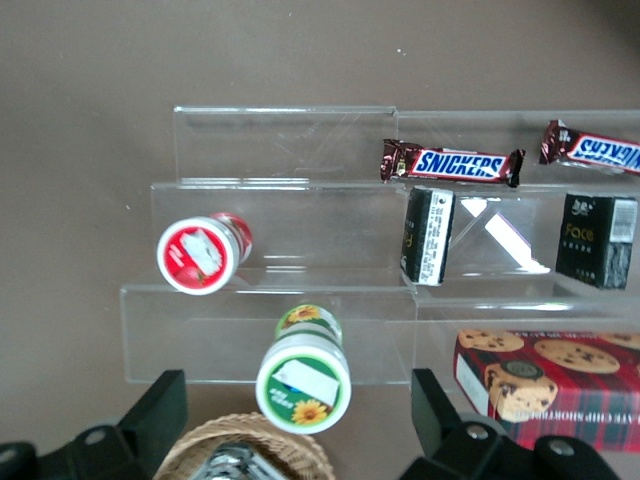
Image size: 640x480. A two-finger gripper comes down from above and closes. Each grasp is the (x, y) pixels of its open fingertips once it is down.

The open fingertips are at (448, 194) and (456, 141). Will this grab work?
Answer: Yes

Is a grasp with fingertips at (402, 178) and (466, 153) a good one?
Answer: No

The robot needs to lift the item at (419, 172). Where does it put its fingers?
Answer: [[441, 191], [447, 142]]

